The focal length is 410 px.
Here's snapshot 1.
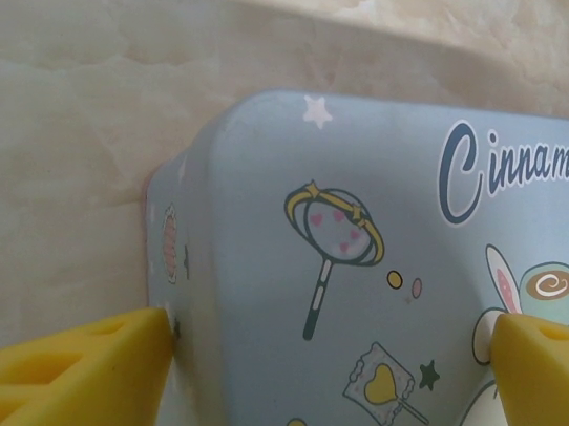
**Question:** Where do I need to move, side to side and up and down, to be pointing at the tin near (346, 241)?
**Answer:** 2mm right, 30mm up

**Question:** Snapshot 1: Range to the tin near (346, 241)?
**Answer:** ~73mm

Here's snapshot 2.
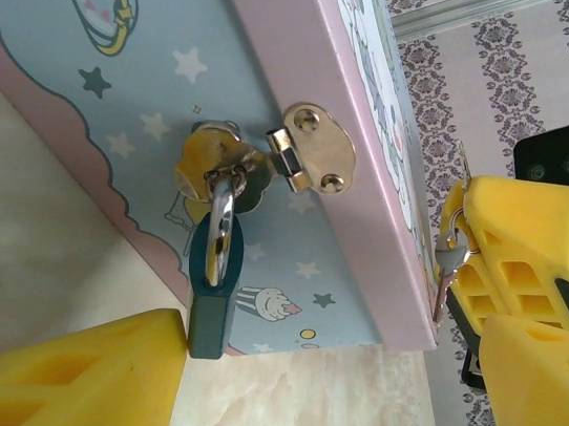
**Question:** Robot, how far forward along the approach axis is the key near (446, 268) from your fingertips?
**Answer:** ~41mm

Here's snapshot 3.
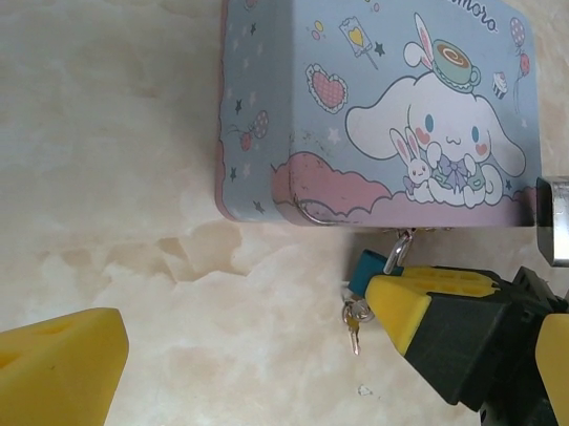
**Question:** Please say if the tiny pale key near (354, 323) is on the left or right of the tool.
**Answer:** right

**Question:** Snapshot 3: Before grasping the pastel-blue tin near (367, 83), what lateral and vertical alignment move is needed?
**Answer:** 14mm right, 35mm up

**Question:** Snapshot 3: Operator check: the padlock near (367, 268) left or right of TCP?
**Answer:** right

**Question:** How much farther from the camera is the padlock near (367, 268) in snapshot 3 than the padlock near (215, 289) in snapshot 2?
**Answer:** 151mm

